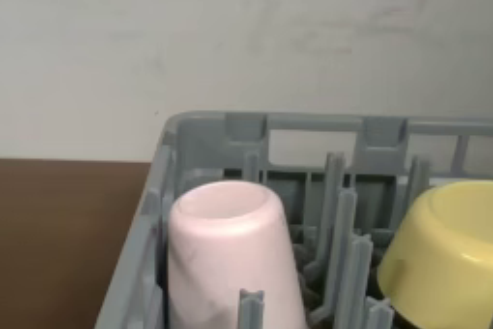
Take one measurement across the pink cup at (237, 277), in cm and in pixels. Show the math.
Actual size ≈ 6.4 cm
Edge pixels: (169, 288), (295, 269)
Size in the image = √((295 − 169)² + (288 − 269)²) = 127 px
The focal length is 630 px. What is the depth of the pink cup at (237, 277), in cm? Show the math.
Distance from the camera = focal length × actual size / size in the image = 630 × 6.4 / 127 = 31.7 cm
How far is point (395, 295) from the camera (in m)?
0.33
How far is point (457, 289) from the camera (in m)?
0.30
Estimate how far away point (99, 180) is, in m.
0.60
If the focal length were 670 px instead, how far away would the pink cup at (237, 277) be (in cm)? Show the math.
Distance from the camera = focal length × actual size / size in the image = 670 × 6.4 / 127 = 33.8 cm
